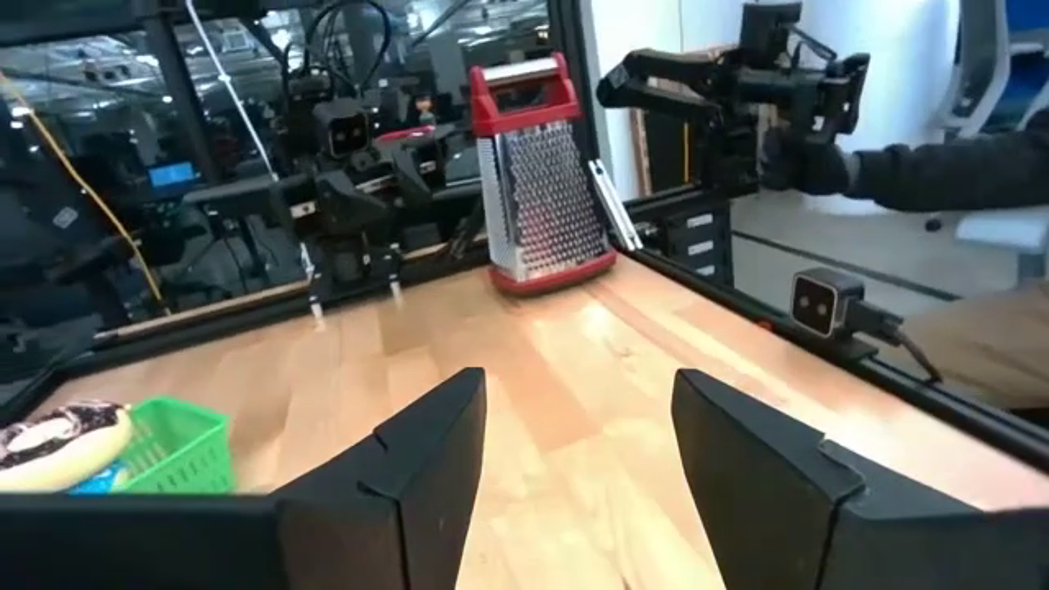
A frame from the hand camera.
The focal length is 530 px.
Q1. What is the length of the red grater at x=551, y=251 at its widest or tallest, whichever is longer?
A: 541 mm
B: 2459 mm
C: 1154 mm
D: 254 mm
A1. D

Q2. Let's figure out how wide the red grater at x=551, y=251 is.
A: 59 mm
B: 118 mm
A2. B

Q3. Which is farther out, the red grater at x=551, y=251 or the green basket at x=176, y=453?
A: the green basket
B: the red grater
A3. B

